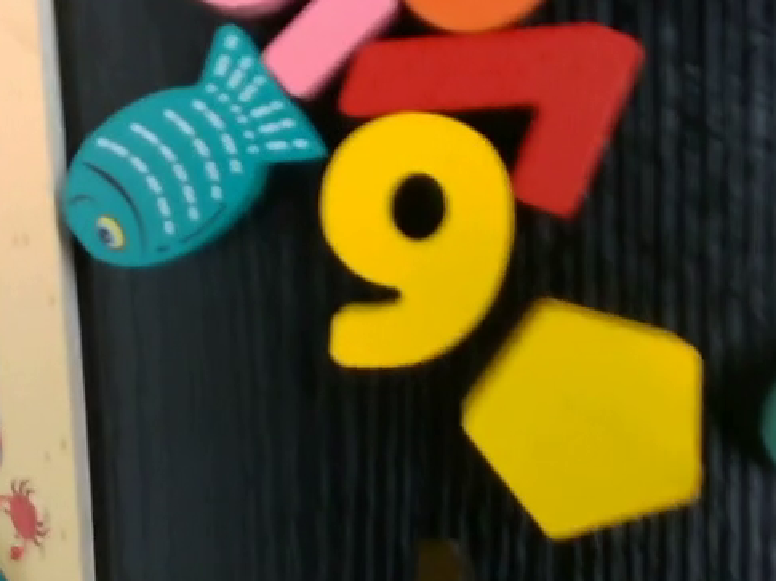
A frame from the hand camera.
(1) width of the flat yellow pentagon?
Solution: It measures about 3.4 centimeters.
(2) How far off is the teal fish located at x=178, y=168 from the black table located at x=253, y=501?
Solution: Just about 5.7 centimeters.
(3) How long is it, the teal fish?
Solution: It comes to about 3.8 centimeters.
(4) Work out how far the teal fish is from the camera's viewpoint.
Solution: Its depth is about 14.5 centimeters.
(5) Hey, how wide's the teal fish?
Solution: Around 2.3 centimeters across.
